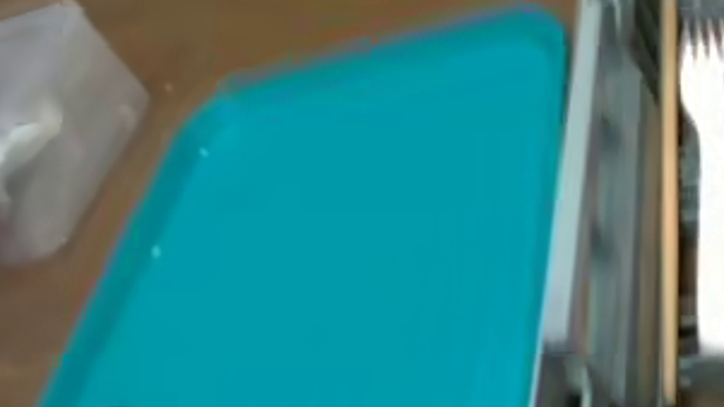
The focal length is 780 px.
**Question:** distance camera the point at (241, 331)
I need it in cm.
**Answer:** 45.6 centimeters

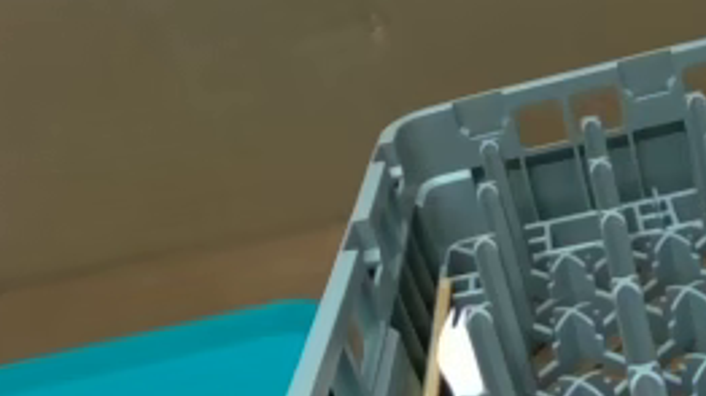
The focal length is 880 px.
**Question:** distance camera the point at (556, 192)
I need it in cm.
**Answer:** 50.0 centimeters

